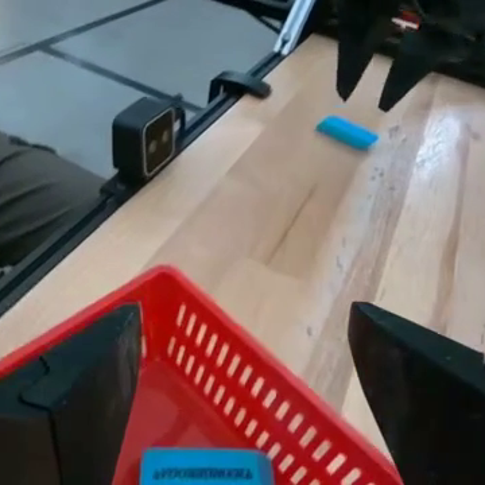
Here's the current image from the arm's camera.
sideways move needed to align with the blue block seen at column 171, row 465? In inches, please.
Estimate: 0.9 in left.

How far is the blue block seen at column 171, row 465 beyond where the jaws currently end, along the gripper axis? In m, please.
0.038 m more.

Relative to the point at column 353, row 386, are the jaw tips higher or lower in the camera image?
In the camera image, the jaw tips appear higher than the point at column 353, row 386.

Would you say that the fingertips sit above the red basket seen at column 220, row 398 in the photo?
Yes.

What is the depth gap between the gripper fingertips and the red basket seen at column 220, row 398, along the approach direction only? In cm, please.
About 7.3 cm.

